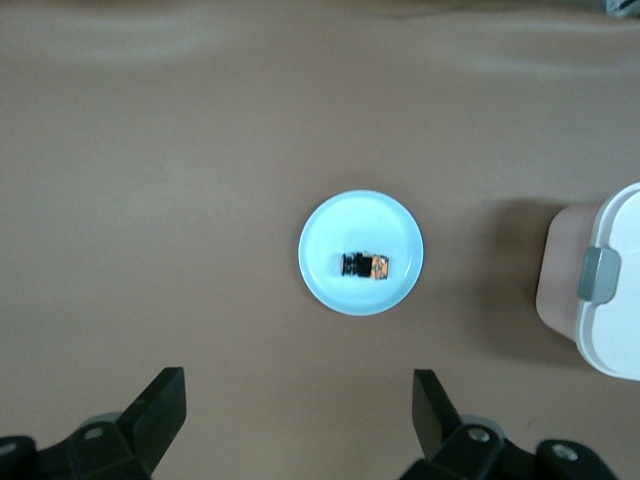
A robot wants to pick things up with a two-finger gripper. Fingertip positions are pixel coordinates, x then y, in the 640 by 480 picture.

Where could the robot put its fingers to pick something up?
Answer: [[399, 257], [427, 263]]

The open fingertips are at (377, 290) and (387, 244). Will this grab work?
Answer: Yes

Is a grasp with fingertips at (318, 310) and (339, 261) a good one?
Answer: No

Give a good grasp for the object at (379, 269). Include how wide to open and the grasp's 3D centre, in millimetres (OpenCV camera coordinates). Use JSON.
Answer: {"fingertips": [[361, 281], [365, 246]], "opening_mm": 55, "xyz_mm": [62, 30, 590]}

